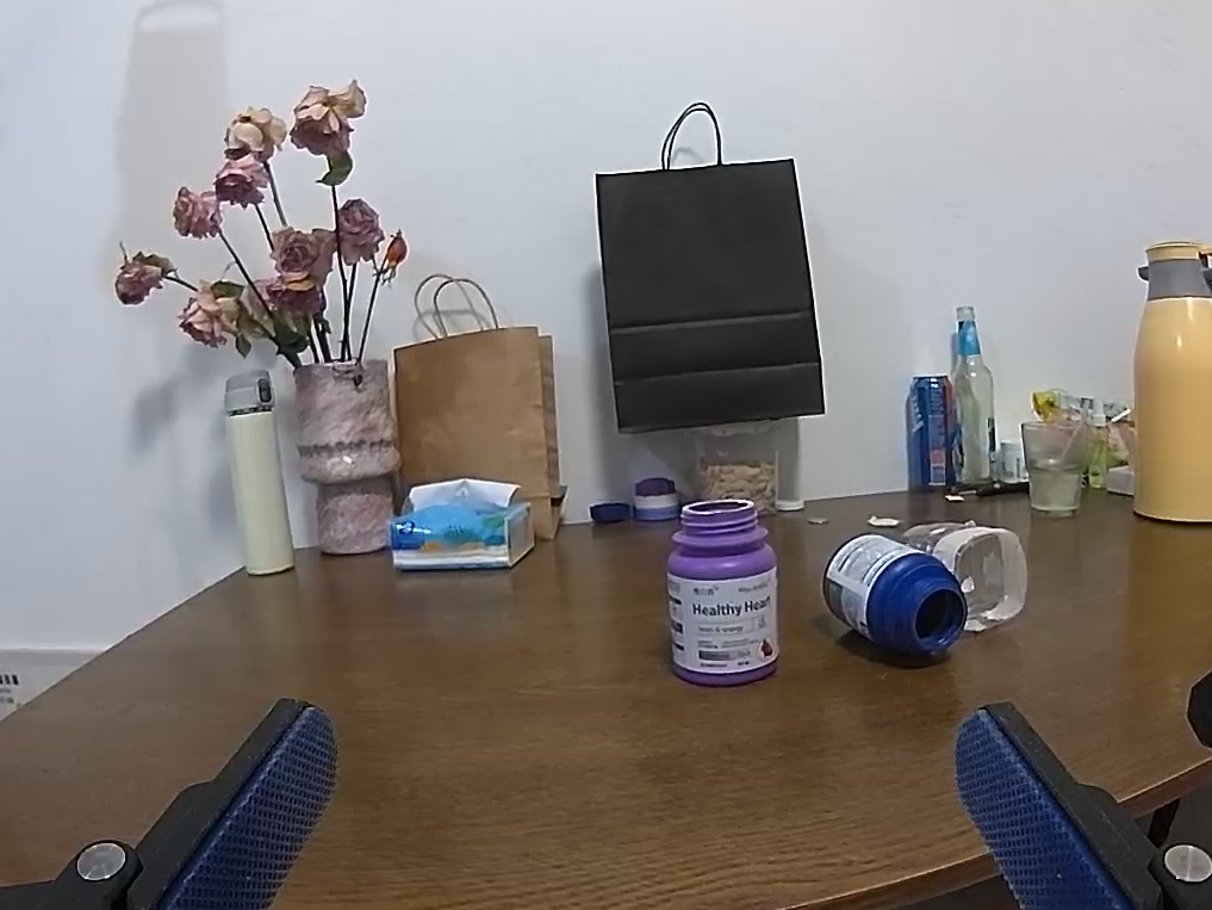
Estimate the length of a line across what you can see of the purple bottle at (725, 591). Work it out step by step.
True size ≈ 6.3 cm
Endpoints: (666, 593), (777, 591)
Size in the image = √((777 - 666)² + (593 - 591)²) = 111 px
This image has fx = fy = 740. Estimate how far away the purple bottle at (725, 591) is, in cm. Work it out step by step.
Depth = focal length · true size / size in the image = 740 · 6.3 / 111 = 42.0 cm
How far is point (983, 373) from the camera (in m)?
0.994
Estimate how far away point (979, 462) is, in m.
0.995
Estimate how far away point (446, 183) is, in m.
0.920
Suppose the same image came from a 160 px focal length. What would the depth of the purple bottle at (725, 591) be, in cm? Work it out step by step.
Depth = focal length · true size / size in the image = 160 · 6.3 / 111 = 9.1 cm
